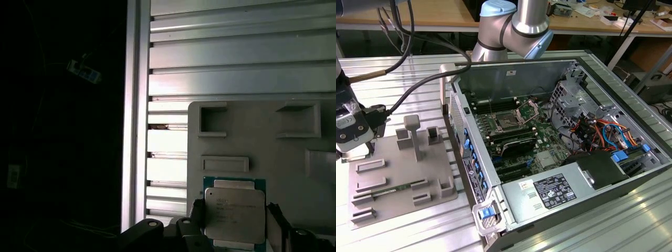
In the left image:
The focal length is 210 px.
Q1. what is distance of the ribbed aluminium table at pixel (231, 58) to the camera
Report lengths in m. Return JSON.
A1. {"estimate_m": 0.272}

Q2. Camera-wise, the grey plate at pixel (251, 136) or the chip at pixel (233, 212), which is closer? Return JSON.
A2. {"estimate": "chip"}

Q3. How far into the scene is the spot at pixel (78, 72), counting from the camera in m? Return JSON.
A3. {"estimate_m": 1.162}

Q4. Pick the nearer of the spot at pixel (195, 181) and the spot at pixel (214, 222). Return JSON.
A4. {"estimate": "spot at pixel (214, 222)"}

Q5. How far away from the viewer does the spot at pixel (259, 20) sit in m? Return JSON.
A5. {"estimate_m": 0.267}

Q6. Distance of the spot at pixel (209, 217) from the lens in m? Return JSON.
A6. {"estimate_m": 0.162}

Q7. Depth reading at the spot at pixel (238, 8) in m? Return JSON.
A7. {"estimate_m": 0.274}

Q8. What is the direct line distance between the spot at pixel (276, 67) and the chip at pixel (233, 212) in m? Return JSON.
A8. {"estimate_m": 0.193}

